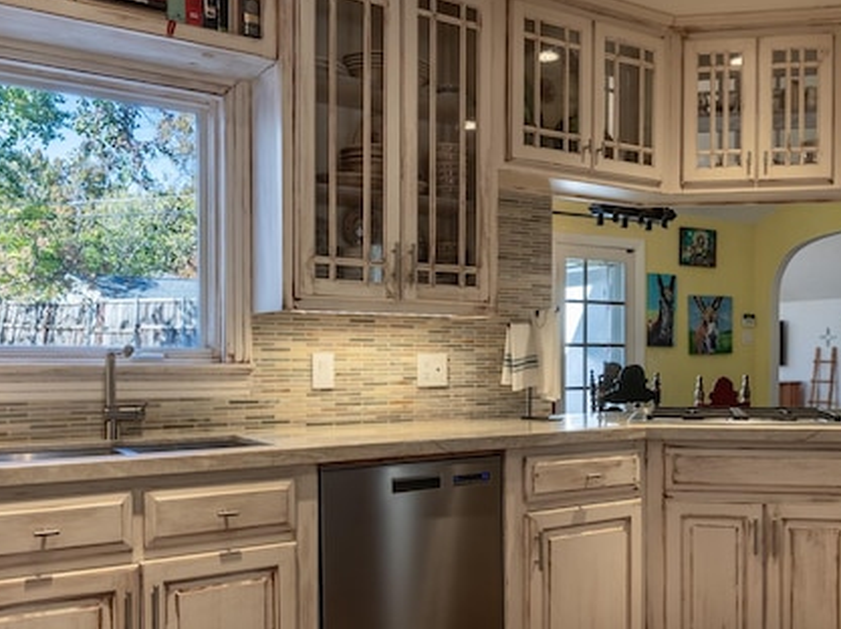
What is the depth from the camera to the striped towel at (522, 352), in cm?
311.9
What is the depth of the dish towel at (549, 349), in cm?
315.0
